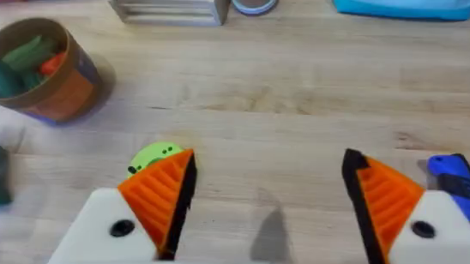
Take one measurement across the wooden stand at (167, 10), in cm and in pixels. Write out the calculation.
Physical size ≈ 19.1 cm
Endpoints: (115, 10), (227, 10)
Size in the image = 227 - 115 = 112 px
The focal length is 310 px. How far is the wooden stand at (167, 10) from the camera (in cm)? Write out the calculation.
Distance = focal length · physical size / size in the image = 310 · 19.1 / 112 = 52.9 cm
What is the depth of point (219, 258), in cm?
39.4
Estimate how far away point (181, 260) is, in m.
0.40
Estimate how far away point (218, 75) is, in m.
0.50
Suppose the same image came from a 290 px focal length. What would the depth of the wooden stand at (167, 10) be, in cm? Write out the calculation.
Distance = focal length · physical size / size in the image = 290 · 19.1 / 112 = 49.5 cm
